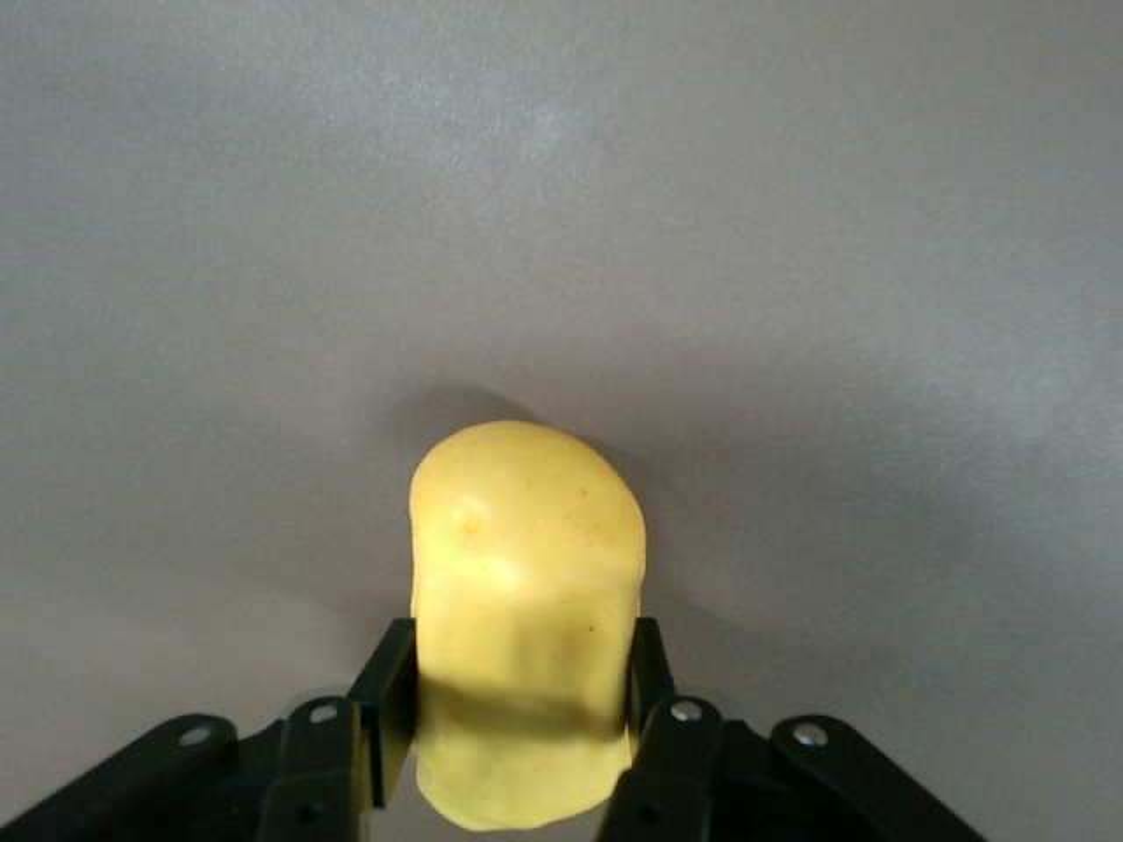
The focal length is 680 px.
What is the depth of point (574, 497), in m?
0.141
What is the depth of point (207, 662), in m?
0.176
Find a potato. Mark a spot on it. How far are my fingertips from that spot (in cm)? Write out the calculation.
Where the fingertips would meet: at (524, 685), depth ~ 16.4 cm
Potato: at (529, 525), depth ~ 13.6 cm
Forward = object depth - fingertip depth = 13.6 - 16.4 = -2.8 cm
Right of the fingertips ~ 0.3 cm
Down from the fingertips ~ -4.3 cm
Distance = sqrt(forward**2 + right**2 + down**2) = sqrt((-2.8)**2 + 0.3**2 + (-4.3)**2) = 5.1 cm
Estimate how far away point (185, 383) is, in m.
0.160
